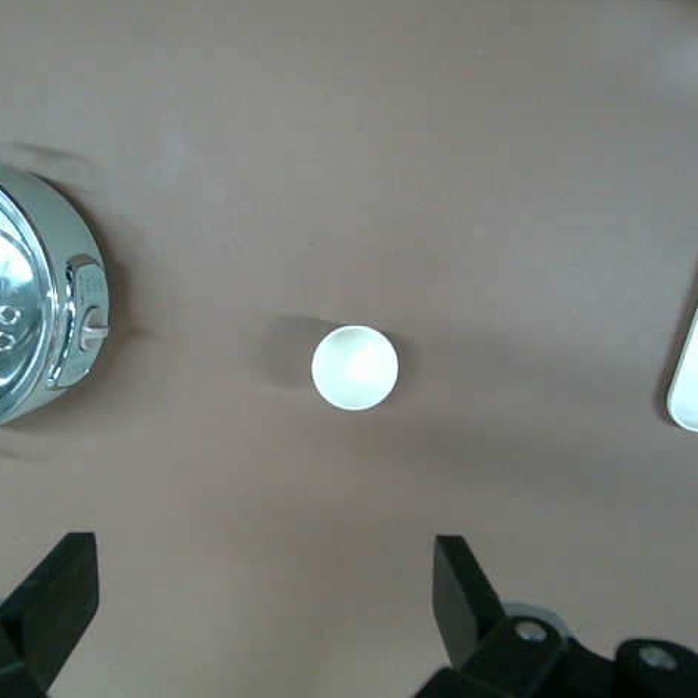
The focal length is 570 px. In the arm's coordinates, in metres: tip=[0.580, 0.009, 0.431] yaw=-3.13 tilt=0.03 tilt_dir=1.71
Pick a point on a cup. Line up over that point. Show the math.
Cup: at (353, 362)
Where the gripper would land: (290, 360)
Gap right in the image ≈ 0.059 m
Gap up in the image ≈ 0.008 m
Image right, in the arm's axes = (cos(yaw), sin(yaw)) = (cos(-3.13), sin(-3.13)) = (-1.000, -0.012)
Image up, in the arm's axes = (-sin(yaw), cos(yaw)) = (0.012, -1.000)
Move = gap right × image right + gap up × image up = 0.059 × (-1.000, -0.012) + 0.008 × (0.012, -1.000) = (-0.059, -0.009) m
Target = tip + move = (0.580, 0.009) + (-0.059, -0.009) = (0.521, 0.000) m
Distance to move = √((-0.059)² + (-0.009)²) = 0.060 m
Already lined up (within 0.02 m)? 0.060 ≥ 0.02, so no
